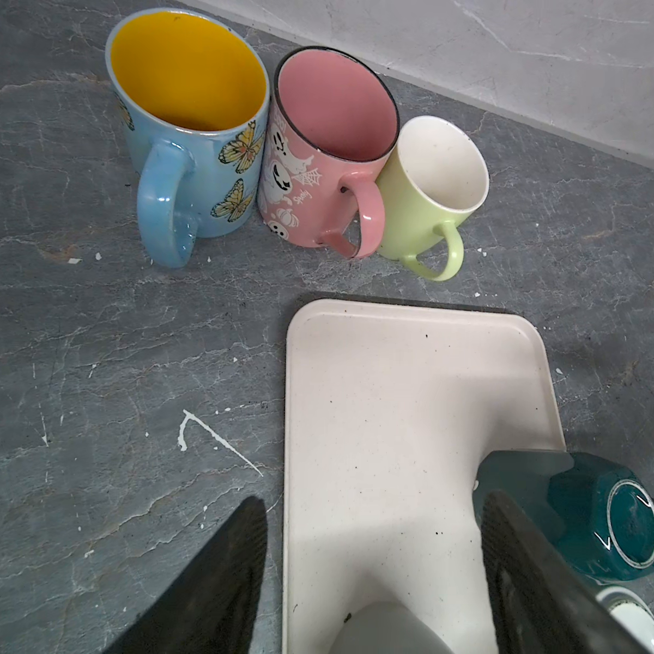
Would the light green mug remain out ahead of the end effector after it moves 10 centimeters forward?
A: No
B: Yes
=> B
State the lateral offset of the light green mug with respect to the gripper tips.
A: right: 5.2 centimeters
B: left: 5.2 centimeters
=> A
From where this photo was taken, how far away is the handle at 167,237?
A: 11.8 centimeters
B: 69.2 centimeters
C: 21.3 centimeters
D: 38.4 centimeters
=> C
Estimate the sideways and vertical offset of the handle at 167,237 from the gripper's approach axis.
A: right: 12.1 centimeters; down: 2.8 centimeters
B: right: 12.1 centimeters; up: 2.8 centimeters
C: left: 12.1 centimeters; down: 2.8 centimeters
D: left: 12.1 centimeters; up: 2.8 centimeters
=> D
